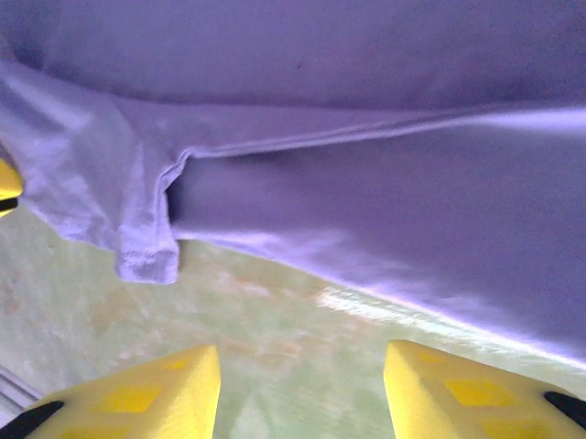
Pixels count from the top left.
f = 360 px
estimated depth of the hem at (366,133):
6 in
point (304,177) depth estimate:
7 in
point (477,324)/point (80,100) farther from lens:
point (80,100)
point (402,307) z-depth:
6 in
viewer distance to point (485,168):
5 in
